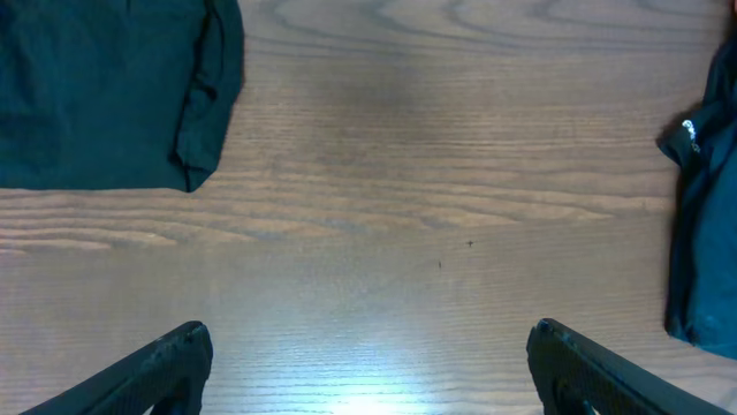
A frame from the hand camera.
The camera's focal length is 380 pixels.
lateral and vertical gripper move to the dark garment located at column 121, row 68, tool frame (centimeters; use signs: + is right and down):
-23, -4
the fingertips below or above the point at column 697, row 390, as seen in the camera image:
above
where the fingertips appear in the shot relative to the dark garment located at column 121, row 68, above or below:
below
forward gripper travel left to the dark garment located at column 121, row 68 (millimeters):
298
